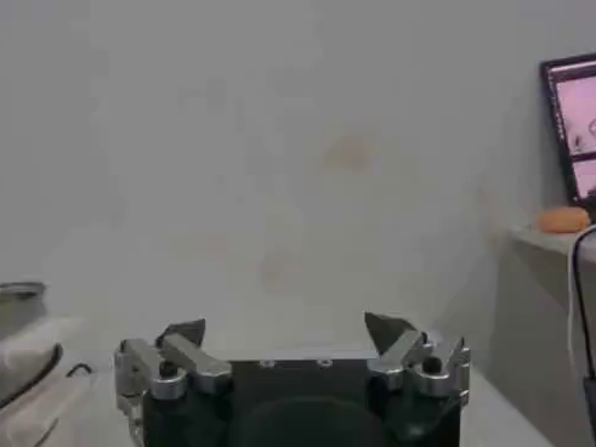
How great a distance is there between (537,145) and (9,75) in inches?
35.71

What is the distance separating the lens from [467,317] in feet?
2.31

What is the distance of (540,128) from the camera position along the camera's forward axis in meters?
0.69

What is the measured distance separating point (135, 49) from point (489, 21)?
59.0 cm

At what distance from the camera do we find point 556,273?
2.287 feet

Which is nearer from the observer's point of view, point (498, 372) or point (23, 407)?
point (23, 407)

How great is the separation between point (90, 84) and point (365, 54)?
0.47 metres

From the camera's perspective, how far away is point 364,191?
26.97 inches

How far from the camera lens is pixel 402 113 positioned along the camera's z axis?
678mm

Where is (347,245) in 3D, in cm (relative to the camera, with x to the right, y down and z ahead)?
(8.4, 3.9, 69.1)

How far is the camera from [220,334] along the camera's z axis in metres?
0.69

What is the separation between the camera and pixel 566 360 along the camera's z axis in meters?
0.71

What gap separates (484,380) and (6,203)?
80.5 centimetres

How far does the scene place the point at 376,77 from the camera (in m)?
0.67

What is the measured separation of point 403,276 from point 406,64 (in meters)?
0.35

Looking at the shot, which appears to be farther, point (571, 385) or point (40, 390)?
point (571, 385)

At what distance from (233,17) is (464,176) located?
1.539 ft

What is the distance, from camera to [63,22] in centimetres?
64.2

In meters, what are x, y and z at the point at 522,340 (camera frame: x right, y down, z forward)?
(0.387, 0.203, 0.708)

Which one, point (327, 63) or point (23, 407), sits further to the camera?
point (327, 63)

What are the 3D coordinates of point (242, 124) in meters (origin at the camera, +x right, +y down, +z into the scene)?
(-0.096, -0.167, 0.669)
